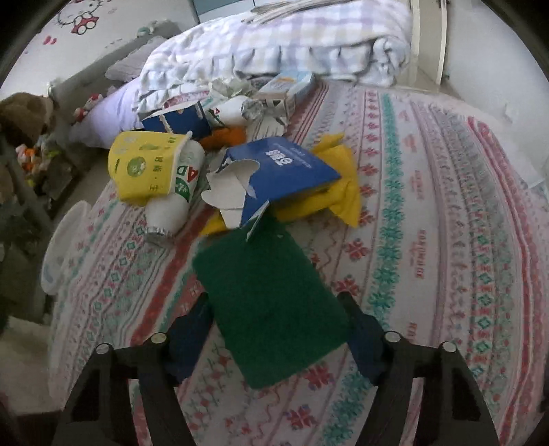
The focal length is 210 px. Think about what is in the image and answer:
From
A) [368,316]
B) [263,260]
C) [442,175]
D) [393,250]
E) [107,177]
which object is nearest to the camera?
[368,316]

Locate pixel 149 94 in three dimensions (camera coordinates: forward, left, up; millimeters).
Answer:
(369, 323, 376)

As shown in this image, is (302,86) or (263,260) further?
(302,86)

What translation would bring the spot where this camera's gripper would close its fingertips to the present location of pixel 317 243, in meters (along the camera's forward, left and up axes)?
(0.014, -0.027, 0.035)

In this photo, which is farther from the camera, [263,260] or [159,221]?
[159,221]

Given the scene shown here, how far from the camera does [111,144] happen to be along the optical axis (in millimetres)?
795

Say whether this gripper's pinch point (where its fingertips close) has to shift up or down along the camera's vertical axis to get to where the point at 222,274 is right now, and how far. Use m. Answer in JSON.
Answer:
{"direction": "up", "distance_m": 0.019}

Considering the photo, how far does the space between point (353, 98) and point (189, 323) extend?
334mm

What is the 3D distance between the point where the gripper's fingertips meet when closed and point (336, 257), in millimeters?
47

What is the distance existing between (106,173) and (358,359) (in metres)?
1.466

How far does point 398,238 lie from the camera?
0.438 feet

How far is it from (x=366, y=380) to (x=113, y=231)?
27.2 centimetres

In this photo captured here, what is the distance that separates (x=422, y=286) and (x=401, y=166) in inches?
4.57

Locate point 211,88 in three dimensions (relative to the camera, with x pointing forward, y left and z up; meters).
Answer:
(0.211, 0.083, 0.196)

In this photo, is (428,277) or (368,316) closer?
(368,316)

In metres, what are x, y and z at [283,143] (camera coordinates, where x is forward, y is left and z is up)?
(0.149, -0.005, 0.075)

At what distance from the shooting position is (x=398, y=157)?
173 millimetres

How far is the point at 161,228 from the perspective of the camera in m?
0.142

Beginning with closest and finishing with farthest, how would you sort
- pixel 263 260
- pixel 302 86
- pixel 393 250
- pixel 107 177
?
pixel 263 260 < pixel 393 250 < pixel 302 86 < pixel 107 177

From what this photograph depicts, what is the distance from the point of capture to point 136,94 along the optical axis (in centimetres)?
36.9

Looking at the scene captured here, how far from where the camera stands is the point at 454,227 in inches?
4.99

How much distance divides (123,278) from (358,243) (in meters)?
0.200

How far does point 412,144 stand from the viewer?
0.593ft

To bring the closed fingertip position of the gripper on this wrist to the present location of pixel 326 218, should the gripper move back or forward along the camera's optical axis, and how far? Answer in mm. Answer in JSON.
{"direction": "forward", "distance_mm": 23}

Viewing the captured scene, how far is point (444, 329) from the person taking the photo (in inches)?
3.76

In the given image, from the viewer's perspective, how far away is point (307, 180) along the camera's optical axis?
0.367 feet

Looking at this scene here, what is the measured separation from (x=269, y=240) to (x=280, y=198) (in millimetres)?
24
